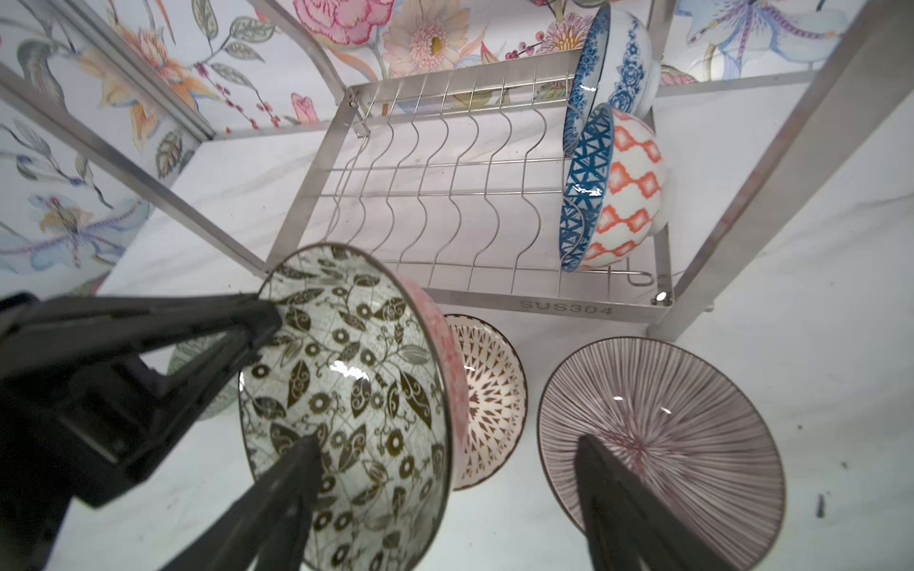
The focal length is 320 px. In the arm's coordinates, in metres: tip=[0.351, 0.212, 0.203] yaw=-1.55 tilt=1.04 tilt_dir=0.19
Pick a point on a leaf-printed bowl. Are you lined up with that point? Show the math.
Leaf-printed bowl: pixel (347, 379)
Going straight down, the gripper lands at: (441, 451)
Offset right in the picture ≈ -0.067 m
Offset up in the picture ≈ 0.036 m
Picture right, in the arm's axes = (cos(yaw), sin(yaw)) = (cos(-1.55), sin(-1.55)) = (0.021, -1.000)
Picture up, in the arm's axes = (-sin(yaw), cos(yaw)) = (1.000, 0.021)
Move = offset right × picture right + offset up × picture up = -0.067 × (0.021, -1.000) + 0.036 × (1.000, 0.021) = (0.035, 0.068) m
Target = tip + move = (0.351, 0.212) + (0.035, 0.068) = (0.386, 0.280) m
Distance to move = √(0.035² + 0.068²) = 0.076 m
Lined up (within 0.02 m)? 0.076 ≥ 0.02, so no
